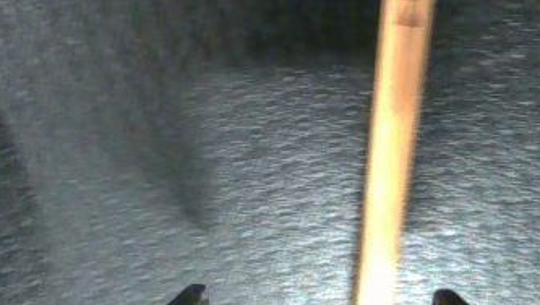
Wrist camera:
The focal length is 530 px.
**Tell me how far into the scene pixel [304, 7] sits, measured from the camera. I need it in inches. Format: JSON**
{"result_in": 3.6}

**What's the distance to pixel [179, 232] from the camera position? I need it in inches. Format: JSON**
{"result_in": 4.4}

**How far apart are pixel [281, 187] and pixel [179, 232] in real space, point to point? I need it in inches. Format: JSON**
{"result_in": 0.9}

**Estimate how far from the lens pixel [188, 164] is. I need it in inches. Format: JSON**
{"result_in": 4.2}

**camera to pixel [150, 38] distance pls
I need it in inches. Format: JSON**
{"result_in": 3.8}

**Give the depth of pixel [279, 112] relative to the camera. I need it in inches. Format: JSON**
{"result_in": 4.0}

